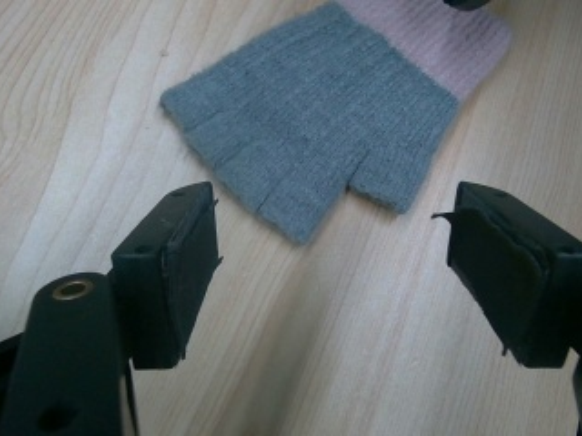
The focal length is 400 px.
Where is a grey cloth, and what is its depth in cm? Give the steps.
Location: (313, 117)
Endpoints: (244, 46), (407, 208)
Apparent span = √((407 - 244)² + (208 - 46)²) = 230 px
Real span ≈ 11.1 cm
Depth = focal length × real span / apparent span = 400 × 11.1 / 230 = 19.3 cm
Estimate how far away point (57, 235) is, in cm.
15.8
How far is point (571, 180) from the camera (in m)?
0.197
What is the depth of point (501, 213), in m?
0.088
